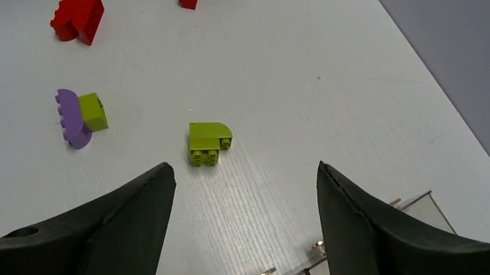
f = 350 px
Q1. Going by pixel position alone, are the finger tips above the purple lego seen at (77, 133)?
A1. No.

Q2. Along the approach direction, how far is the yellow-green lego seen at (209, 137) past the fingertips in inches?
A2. About 6.0 in along the axis.

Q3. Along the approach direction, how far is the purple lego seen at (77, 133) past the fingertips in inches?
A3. About 5.9 in along the axis.

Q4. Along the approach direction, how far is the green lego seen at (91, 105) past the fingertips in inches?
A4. About 7.2 in along the axis.

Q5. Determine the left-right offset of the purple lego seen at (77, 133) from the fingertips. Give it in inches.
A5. It's 7.4 in to the left.

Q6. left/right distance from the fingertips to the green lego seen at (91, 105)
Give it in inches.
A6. That's 7.1 in to the left.

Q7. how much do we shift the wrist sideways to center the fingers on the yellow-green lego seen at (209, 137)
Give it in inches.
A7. Something like 1.9 in to the left.

